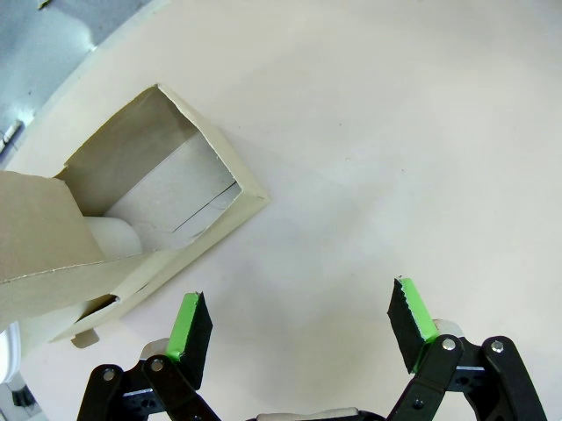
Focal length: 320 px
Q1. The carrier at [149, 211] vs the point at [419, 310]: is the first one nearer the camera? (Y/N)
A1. N

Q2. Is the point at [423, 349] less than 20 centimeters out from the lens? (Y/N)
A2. Y

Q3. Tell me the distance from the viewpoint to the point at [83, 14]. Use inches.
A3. 56.6 inches.

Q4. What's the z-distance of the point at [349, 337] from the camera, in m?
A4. Depth: 0.230 meters.

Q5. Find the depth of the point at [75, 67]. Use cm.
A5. The depth is 140.6 centimeters.

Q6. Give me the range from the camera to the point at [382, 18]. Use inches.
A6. 9.4 inches from the camera.

